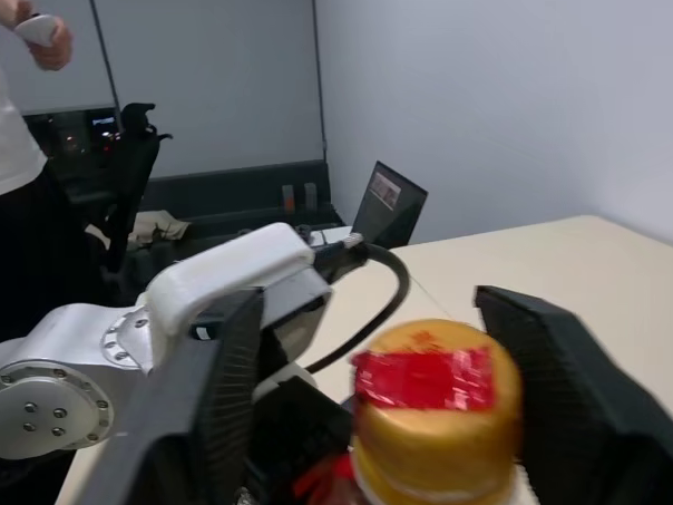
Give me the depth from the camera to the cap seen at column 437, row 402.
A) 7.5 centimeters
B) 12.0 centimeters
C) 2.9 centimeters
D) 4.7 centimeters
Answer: A
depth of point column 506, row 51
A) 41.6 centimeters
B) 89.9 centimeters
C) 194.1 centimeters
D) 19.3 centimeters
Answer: B
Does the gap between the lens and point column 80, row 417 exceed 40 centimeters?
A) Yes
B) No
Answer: B
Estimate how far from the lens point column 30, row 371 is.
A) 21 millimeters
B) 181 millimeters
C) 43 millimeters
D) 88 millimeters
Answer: B
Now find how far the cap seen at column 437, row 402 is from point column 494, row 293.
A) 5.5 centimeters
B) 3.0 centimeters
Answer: B
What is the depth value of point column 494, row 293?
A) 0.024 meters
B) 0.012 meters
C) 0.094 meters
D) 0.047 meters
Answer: C
